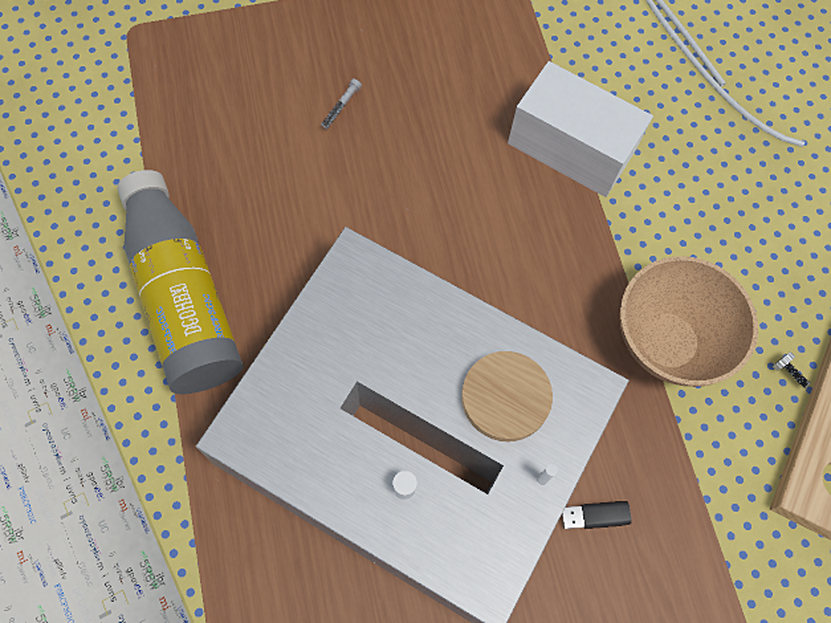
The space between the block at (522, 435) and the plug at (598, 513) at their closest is 4mm.
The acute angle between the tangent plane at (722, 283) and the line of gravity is 15 degrees.
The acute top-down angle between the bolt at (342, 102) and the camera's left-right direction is 59 degrees.
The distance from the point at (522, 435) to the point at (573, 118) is 218mm.
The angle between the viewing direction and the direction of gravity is 21 degrees.
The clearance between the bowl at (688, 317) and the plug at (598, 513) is 75mm.
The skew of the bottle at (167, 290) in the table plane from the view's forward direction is 27 degrees.
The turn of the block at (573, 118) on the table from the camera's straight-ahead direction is 62 degrees.
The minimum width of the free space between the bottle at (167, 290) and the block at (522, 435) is 14mm.
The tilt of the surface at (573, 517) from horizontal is 0 degrees.
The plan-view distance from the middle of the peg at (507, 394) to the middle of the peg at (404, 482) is 75mm.
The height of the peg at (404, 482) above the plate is 16mm.
